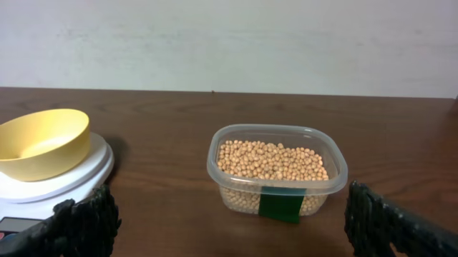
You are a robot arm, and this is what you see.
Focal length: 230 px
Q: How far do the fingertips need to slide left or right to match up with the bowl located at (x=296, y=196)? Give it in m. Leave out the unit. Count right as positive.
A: 0.07
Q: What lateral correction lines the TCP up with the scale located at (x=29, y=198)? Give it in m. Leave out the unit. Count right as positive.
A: -0.23
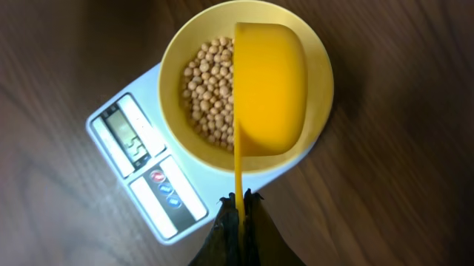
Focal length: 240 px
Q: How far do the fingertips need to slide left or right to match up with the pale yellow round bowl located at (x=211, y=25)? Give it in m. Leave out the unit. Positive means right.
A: -0.02
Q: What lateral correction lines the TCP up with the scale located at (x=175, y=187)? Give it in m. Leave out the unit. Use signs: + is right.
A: -0.06
